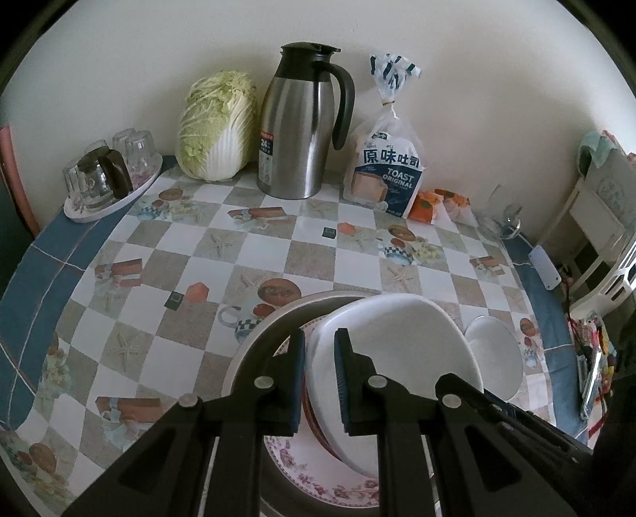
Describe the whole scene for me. A table with a checked, patterned cloth stands against a pale wall, with a cabbage, a steel jug, a bag of bread and a tray of glasses along the back. Stacked bowls and dishes sit in a metal basin at the front, near the black gripper jaws. A white chair and some clutter are off to the right.
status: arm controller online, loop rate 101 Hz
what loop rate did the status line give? 101 Hz
Please compute the straight-line distance between the floral plate located at (318, 473) and the toast bag located at (388, 167). Measure in millimetres. Reply in plain English. The floral plate located at (318, 473) and the toast bag located at (388, 167) sit about 418 mm from each other.
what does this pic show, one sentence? A gripper's view of a dining table with stacked dishes in a metal basin up front and food, a jug and glasses toward the wall.
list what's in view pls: Cabbage, steel jug, bagged bread, orange packets, tray of glasses, glass mug, bowls and dishes, metal basin, tablecloth, white chair and black gripper jaws.
